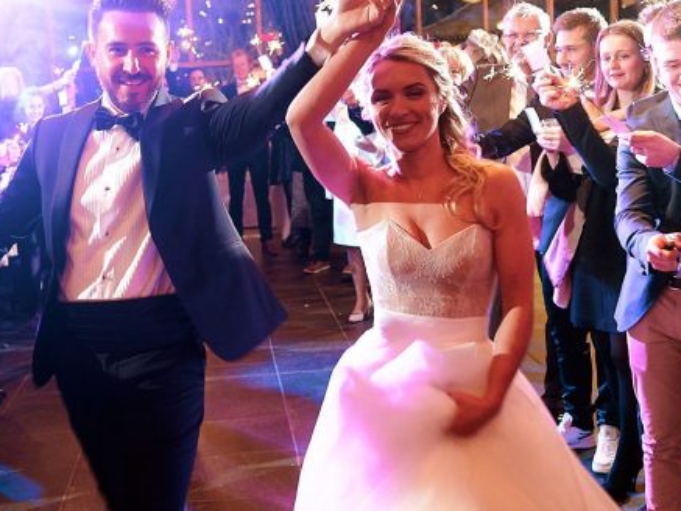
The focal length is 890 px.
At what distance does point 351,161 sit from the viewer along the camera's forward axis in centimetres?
226

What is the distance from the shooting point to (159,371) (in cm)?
232

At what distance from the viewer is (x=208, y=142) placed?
7.79ft

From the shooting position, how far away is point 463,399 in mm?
1939

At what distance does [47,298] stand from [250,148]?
0.71 metres

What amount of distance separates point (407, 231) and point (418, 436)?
1.71ft

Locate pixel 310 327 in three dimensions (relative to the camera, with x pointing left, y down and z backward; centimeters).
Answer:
(22, 52, -648)

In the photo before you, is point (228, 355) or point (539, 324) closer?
point (228, 355)

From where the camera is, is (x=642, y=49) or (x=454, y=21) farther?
(x=454, y=21)

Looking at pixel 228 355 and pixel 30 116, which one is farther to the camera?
pixel 30 116

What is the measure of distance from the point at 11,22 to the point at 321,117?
34.2ft

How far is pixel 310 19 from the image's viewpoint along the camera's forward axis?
1187cm

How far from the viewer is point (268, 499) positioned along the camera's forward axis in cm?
371

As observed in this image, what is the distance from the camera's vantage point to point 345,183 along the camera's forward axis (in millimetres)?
2232

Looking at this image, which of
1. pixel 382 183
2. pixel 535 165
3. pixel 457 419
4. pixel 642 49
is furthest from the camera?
pixel 535 165

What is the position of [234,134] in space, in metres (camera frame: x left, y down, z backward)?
(0.28, -0.32, -2.31)

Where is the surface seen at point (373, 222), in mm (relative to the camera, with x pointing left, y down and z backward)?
(-81, -85, -2221)

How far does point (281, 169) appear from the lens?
947 cm

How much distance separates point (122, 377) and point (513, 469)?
3.34 ft

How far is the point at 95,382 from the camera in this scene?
2343mm

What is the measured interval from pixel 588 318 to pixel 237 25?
9061mm

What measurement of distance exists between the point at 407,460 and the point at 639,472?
2336 mm

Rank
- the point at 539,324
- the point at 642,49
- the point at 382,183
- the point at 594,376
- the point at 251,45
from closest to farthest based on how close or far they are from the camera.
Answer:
the point at 382,183 < the point at 642,49 < the point at 594,376 < the point at 539,324 < the point at 251,45
